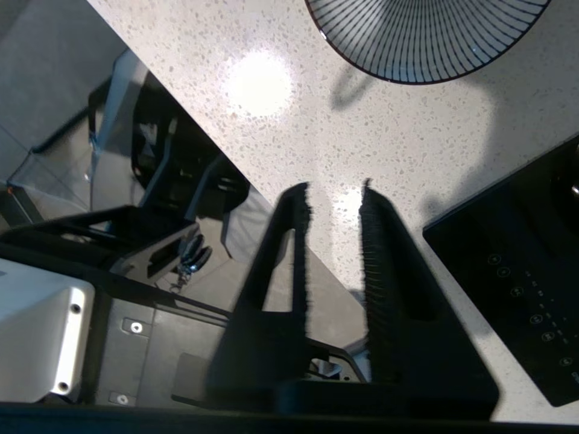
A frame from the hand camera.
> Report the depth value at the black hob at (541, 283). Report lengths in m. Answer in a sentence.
From where the picture was taken, the black hob at (541, 283) is about 0.385 metres away.
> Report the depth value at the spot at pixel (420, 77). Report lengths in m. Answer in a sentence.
From where the picture was taken, the spot at pixel (420, 77) is about 0.296 metres away.
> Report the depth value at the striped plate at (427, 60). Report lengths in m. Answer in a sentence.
From where the picture was taken, the striped plate at (427, 60) is about 0.301 metres away.
